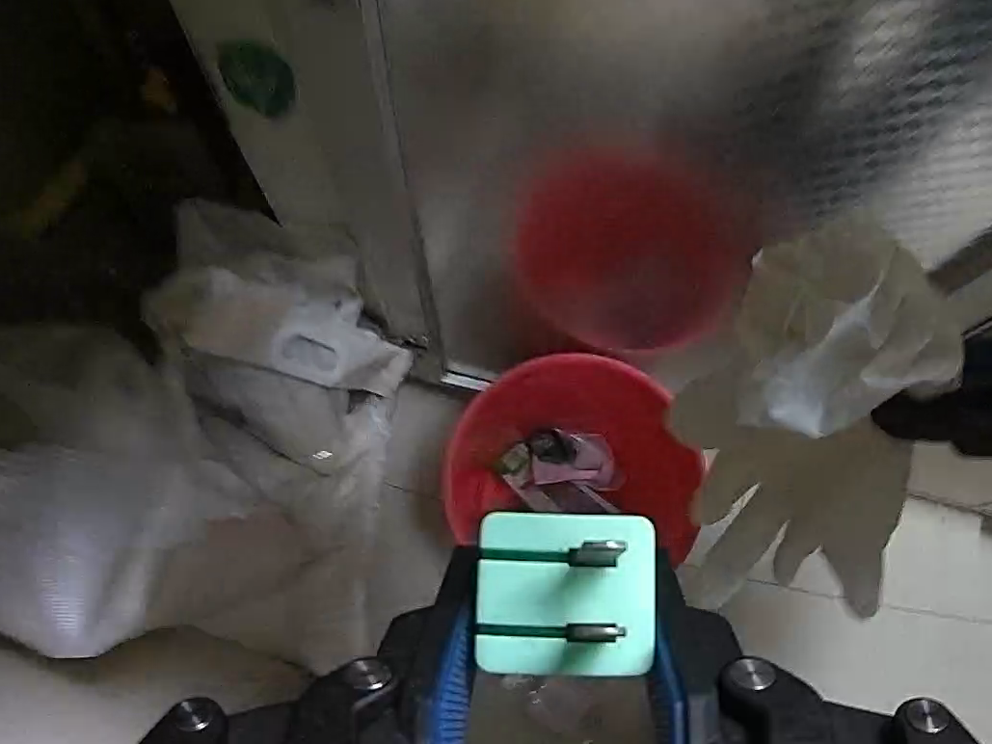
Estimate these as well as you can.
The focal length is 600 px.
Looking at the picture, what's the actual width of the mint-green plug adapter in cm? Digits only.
2.9
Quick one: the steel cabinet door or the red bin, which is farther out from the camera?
red bin
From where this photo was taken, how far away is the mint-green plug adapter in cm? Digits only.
9.2
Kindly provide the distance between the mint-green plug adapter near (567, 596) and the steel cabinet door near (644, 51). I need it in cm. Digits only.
20.2
